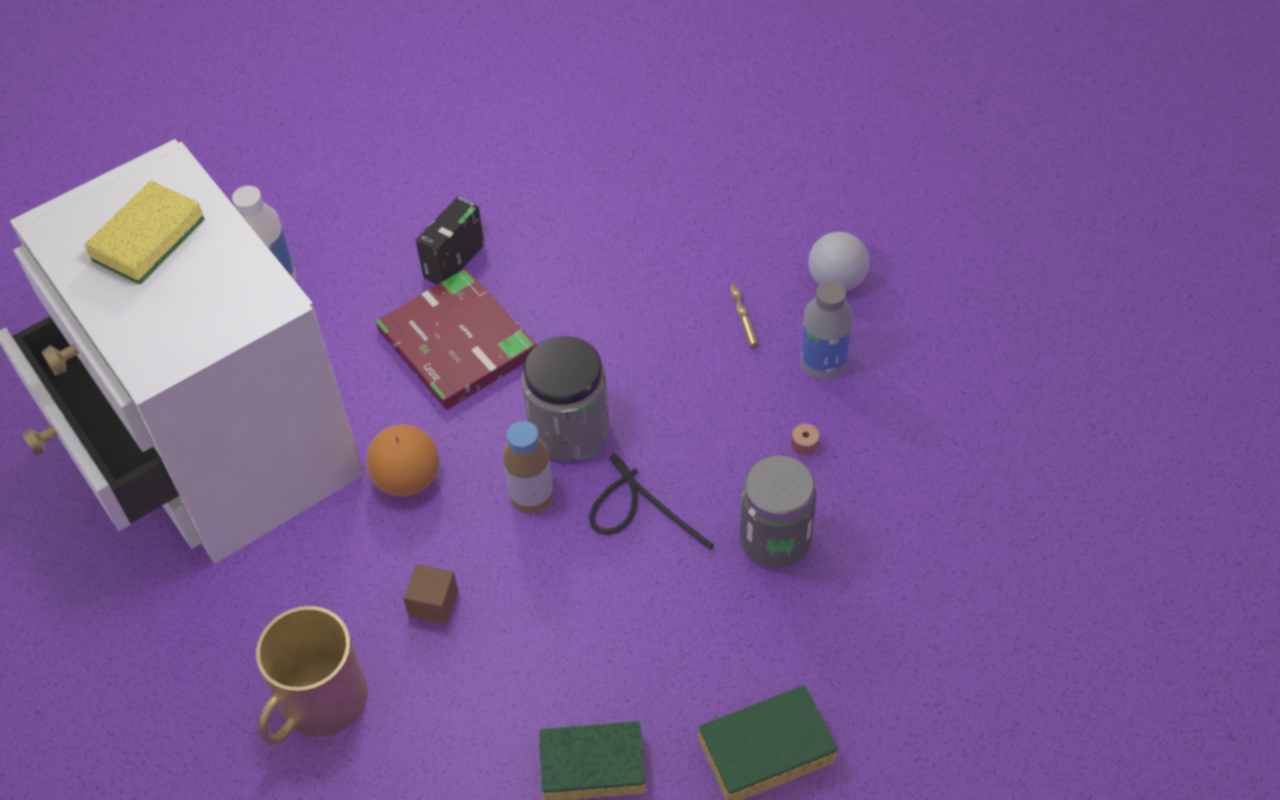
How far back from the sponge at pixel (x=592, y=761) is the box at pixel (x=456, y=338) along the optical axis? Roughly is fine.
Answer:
1 ft
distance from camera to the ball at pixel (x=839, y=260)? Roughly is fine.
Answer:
6 ft
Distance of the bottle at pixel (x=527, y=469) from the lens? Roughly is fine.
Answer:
5 ft
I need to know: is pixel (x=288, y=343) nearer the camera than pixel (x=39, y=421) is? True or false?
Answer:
true
